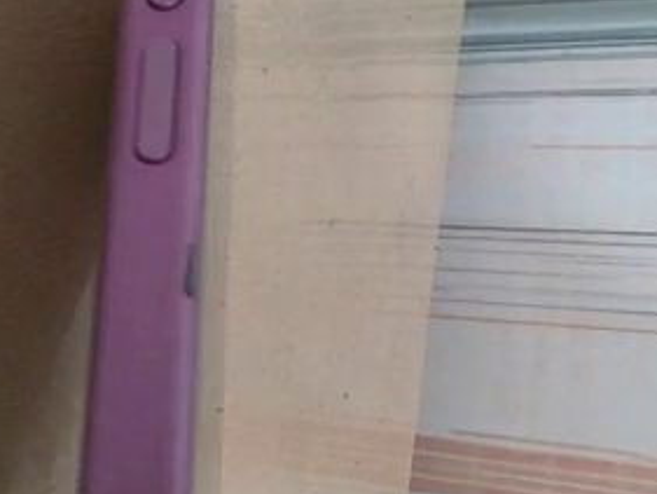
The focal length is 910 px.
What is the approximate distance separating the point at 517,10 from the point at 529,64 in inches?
1.13

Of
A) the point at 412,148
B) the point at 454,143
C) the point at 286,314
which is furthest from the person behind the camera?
the point at 454,143

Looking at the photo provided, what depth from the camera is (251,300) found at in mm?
192

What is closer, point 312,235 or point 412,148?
point 312,235

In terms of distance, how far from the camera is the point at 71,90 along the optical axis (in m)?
0.12

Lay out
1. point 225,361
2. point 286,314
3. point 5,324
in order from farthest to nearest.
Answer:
point 286,314, point 225,361, point 5,324

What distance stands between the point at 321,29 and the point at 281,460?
106mm

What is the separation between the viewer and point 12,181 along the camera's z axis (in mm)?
110

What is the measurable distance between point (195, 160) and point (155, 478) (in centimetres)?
2.4

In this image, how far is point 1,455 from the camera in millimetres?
110

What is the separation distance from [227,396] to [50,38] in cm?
8.9

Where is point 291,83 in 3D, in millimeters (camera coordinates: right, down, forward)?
(-9, -37, 211)

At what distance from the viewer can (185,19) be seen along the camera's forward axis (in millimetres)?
74

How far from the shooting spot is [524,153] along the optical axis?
48.1cm

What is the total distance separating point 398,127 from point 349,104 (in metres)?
0.06

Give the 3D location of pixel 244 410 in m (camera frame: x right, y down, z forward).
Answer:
(-0.018, 0.034, 0.192)

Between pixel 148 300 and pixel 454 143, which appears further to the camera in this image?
pixel 454 143

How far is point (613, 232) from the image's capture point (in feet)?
1.50

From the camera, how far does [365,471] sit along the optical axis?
11.75 inches

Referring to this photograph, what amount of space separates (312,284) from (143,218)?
0.17 meters

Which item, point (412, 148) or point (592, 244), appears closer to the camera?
point (412, 148)

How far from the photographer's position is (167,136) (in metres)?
0.07

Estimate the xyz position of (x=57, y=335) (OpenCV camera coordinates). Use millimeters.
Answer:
(-37, 12, 122)
